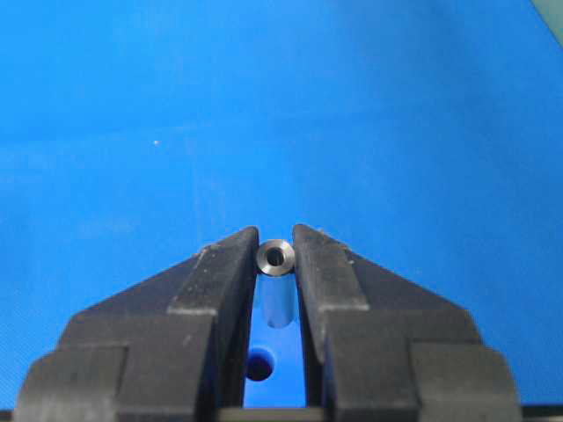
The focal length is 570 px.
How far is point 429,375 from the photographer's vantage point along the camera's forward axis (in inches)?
3.07

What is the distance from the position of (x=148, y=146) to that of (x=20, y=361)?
137 mm

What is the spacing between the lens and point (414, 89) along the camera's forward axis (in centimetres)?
37.1

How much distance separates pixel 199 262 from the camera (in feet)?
0.391

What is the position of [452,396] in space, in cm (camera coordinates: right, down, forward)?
(2.4, 2.4, 7.8)

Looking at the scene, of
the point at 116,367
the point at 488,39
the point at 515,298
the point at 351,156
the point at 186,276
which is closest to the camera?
the point at 116,367

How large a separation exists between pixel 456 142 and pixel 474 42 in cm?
9.4

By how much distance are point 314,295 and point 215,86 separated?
0.915 feet

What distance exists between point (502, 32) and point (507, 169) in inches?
4.83

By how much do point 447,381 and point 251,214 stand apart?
0.794 feet

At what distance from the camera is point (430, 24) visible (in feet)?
1.330

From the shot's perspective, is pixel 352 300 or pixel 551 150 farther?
pixel 551 150

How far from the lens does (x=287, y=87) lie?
36.7 centimetres

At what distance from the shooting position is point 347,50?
15.24 inches

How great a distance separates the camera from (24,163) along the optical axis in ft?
1.068

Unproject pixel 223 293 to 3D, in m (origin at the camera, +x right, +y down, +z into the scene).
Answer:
(-0.010, 0.013, 0.102)

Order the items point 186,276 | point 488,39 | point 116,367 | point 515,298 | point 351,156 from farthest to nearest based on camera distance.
point 488,39
point 351,156
point 515,298
point 186,276
point 116,367

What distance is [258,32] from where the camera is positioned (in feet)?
1.287

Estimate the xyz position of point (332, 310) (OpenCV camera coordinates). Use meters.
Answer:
(0.009, 0.015, 0.092)

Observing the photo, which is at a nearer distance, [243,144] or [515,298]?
[515,298]

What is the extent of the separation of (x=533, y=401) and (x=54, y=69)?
33.4cm

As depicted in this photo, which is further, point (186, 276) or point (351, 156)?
point (351, 156)

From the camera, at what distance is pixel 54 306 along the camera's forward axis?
0.924ft
